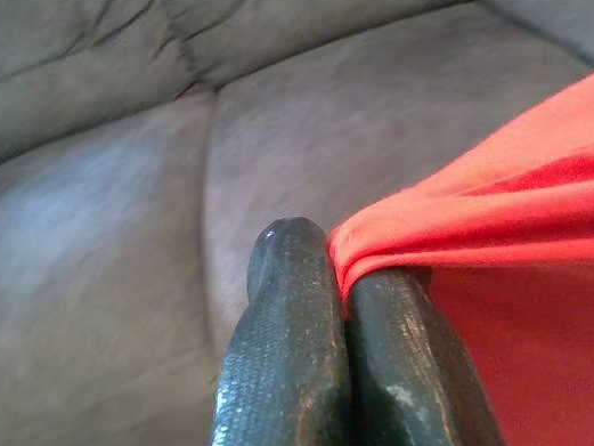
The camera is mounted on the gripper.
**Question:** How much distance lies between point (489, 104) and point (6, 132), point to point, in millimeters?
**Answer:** 816 millimeters

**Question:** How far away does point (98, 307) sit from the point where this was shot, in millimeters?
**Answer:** 484 millimeters

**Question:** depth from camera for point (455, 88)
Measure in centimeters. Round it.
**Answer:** 51 centimeters

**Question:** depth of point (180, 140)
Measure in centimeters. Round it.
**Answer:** 67 centimeters

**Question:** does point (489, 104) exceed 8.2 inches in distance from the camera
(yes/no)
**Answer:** yes

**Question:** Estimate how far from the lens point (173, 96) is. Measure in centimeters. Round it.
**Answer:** 80 centimeters

